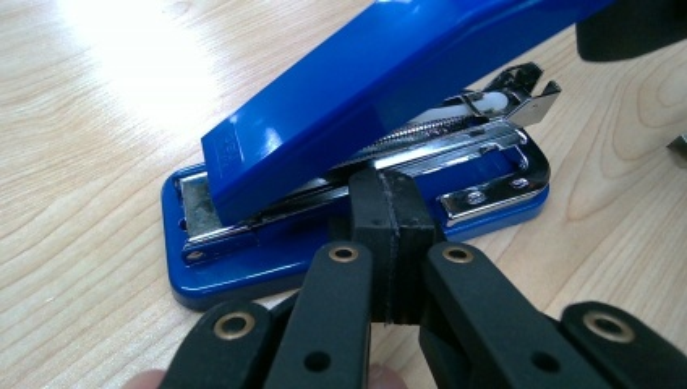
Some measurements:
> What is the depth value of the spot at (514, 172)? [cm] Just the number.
12.2
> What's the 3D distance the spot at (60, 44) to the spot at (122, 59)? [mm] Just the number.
36
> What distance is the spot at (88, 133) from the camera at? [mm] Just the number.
143
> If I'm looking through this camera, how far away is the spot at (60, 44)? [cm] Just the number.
17.6
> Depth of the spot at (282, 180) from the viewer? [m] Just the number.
0.089
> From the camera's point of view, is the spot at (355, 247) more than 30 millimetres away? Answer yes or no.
yes
